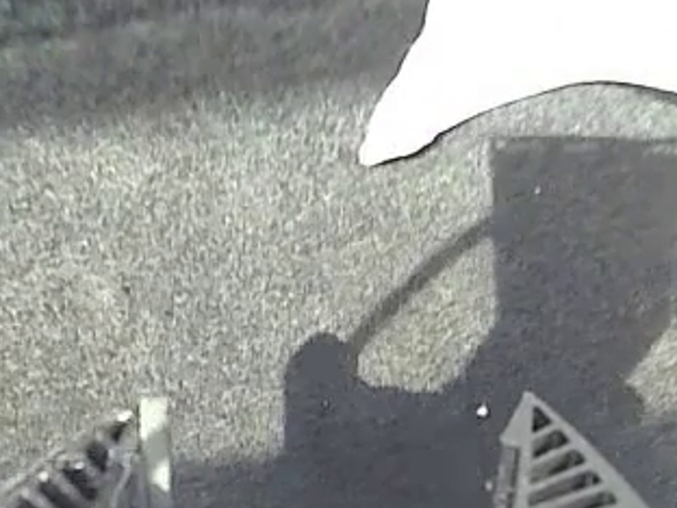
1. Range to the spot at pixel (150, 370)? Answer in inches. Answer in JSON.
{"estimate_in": 7.6}
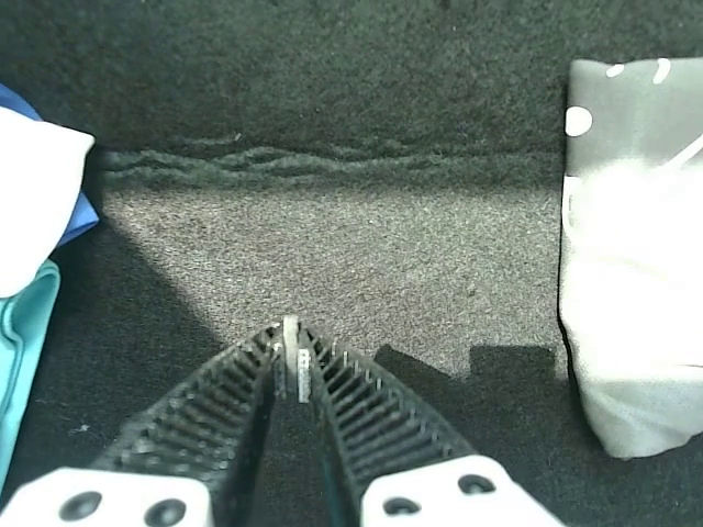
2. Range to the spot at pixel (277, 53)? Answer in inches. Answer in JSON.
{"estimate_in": 7.1}
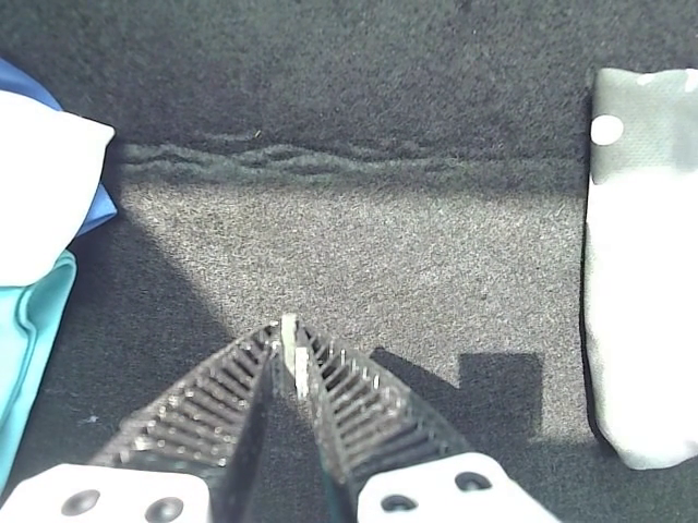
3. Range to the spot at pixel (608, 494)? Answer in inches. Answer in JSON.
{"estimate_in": 9.0}
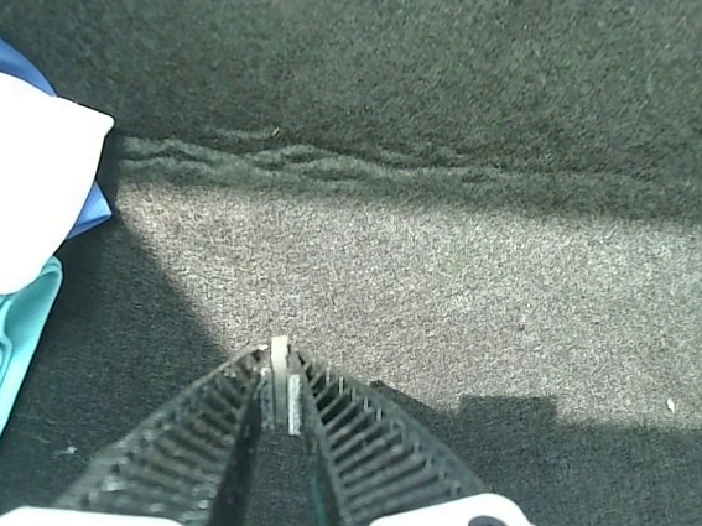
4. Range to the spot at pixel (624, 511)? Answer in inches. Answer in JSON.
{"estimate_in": 8.9}
